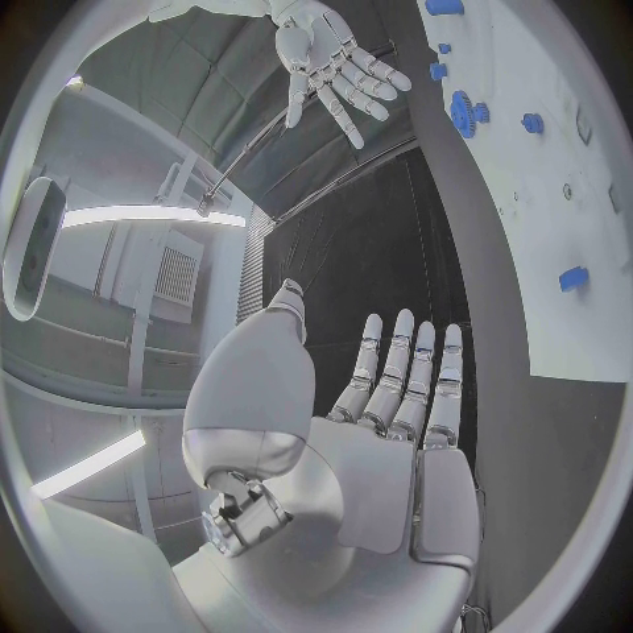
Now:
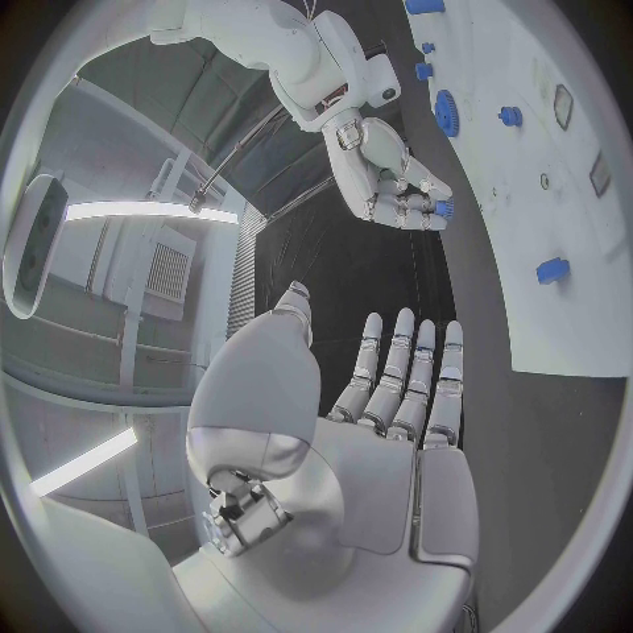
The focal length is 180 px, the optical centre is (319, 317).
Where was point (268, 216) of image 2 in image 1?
[276, 219]
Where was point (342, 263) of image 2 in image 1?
[352, 265]
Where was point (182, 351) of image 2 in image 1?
[191, 354]
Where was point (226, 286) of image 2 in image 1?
[234, 289]
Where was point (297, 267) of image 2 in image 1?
[305, 269]
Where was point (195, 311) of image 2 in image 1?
[203, 314]
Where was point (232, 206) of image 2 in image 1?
[239, 209]
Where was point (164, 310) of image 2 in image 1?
[172, 313]
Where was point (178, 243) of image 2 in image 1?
[186, 246]
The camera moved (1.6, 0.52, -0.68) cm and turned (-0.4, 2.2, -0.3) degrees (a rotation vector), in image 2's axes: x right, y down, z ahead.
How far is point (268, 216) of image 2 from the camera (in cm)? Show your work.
Match in image 1: (276, 219)
Lens distortion: too large to triangulate
Depth: about 140.5 cm
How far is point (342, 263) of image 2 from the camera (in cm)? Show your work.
Match in image 1: (352, 265)
Lens distortion: too large to triangulate
Depth: about 90.3 cm
